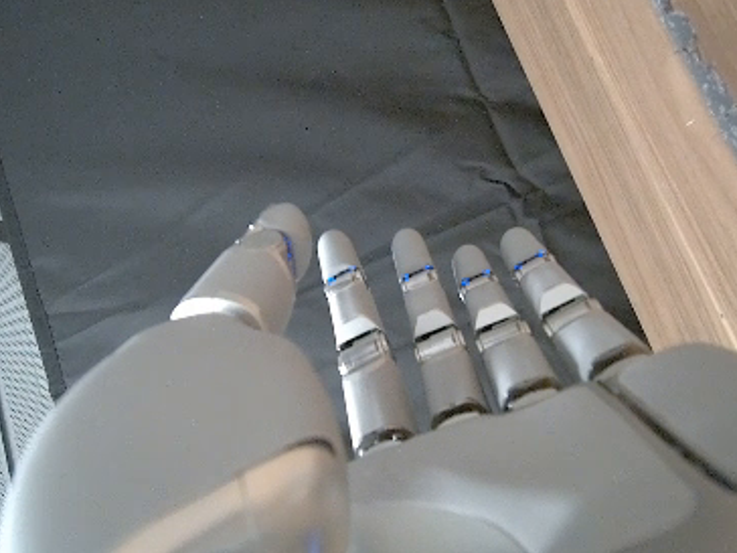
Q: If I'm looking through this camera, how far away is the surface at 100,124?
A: That's 744mm.
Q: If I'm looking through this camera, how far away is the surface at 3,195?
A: That's 804mm.
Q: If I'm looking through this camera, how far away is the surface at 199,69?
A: That's 694mm.
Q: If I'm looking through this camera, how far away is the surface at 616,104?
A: That's 339mm.
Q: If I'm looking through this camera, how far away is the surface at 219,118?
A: That's 673mm.
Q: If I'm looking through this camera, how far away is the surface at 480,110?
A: That's 560mm.
